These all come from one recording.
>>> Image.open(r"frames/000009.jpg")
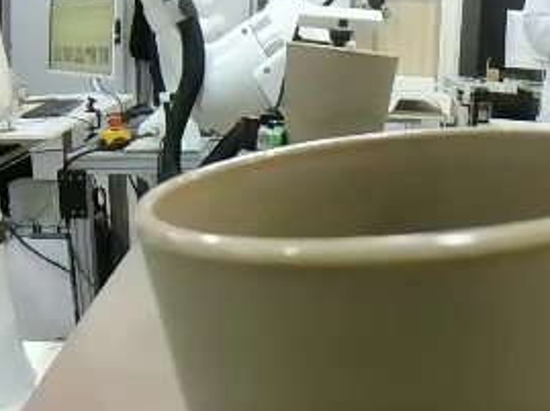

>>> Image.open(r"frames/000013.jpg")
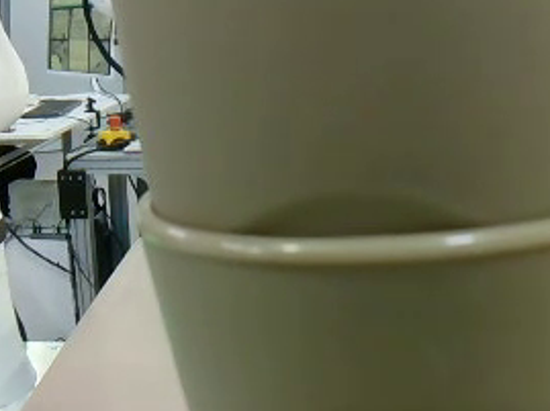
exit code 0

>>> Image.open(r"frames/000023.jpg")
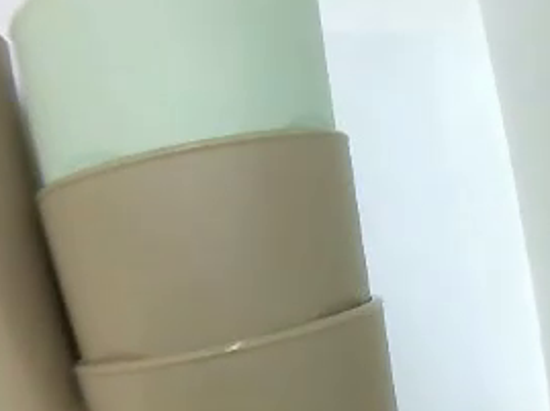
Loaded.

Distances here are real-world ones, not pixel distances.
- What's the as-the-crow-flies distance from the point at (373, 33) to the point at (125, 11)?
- approximately 118 mm
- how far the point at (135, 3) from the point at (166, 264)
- approximately 57 mm
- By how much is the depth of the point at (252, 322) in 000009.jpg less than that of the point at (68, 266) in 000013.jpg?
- 2438 mm
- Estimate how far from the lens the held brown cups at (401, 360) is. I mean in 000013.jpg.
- approximately 69 mm
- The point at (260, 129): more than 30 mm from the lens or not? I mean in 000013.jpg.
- yes
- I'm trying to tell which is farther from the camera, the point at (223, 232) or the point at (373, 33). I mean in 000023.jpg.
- the point at (373, 33)
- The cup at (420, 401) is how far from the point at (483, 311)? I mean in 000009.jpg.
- approximately 11 mm
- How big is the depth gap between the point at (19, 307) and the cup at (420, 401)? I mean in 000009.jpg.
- approximately 2465 mm
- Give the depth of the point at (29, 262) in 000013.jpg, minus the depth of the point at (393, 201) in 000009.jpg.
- 2377 mm
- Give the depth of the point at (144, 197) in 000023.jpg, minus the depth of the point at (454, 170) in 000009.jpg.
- 26 mm
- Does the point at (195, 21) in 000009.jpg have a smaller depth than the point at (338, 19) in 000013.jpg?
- no
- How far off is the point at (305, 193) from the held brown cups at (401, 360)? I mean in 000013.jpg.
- approximately 19 mm
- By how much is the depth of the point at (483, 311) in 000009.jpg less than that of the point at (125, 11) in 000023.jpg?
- 92 mm
